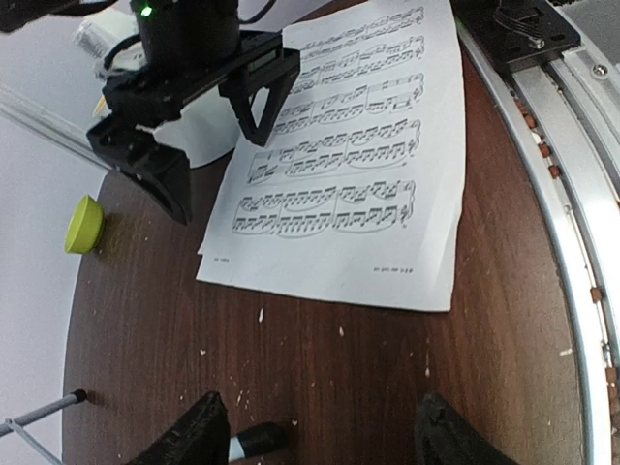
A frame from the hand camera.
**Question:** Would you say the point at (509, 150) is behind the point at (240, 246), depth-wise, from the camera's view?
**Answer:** no

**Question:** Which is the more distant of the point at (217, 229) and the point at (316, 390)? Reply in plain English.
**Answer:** From the camera's viewpoint, the farther of the point at (217, 229) and the point at (316, 390) is the point at (217, 229).

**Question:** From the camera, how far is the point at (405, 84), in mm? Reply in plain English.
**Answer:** In this image, the depth of the point at (405, 84) is roughly 217 mm.

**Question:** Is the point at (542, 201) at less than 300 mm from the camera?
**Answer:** yes

